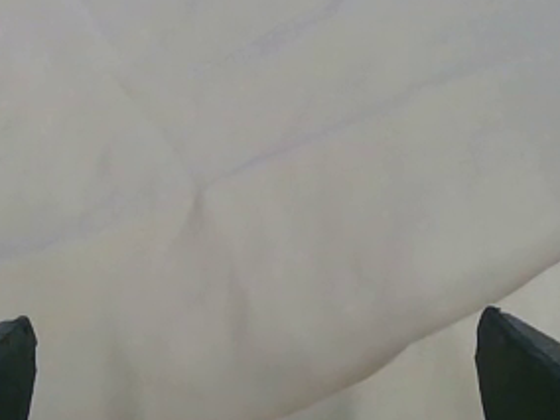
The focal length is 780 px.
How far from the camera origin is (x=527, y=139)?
0.270 metres

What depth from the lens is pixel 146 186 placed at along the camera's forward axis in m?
0.259

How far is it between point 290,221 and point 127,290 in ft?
0.186

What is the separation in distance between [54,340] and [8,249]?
3.7 centimetres

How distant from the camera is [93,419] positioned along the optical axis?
0.703 feet

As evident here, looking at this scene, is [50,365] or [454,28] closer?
[50,365]

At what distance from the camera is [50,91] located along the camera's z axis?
11.08 inches

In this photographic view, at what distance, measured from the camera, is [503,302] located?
0.761 ft

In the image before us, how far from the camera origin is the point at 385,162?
0.867 ft

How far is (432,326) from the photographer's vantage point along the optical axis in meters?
0.231

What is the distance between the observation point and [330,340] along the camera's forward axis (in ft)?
0.748

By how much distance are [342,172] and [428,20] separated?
0.080m

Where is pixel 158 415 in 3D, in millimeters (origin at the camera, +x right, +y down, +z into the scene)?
(-34, 58, 215)

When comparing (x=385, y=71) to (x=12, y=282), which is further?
(x=385, y=71)

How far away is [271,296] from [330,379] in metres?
0.032

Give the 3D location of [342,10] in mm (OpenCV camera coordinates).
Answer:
(24, -77, 304)

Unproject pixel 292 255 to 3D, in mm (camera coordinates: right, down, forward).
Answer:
(4, 15, 245)

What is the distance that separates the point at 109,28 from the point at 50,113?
46mm

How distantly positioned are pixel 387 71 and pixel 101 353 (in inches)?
5.68

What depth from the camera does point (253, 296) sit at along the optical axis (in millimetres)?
236
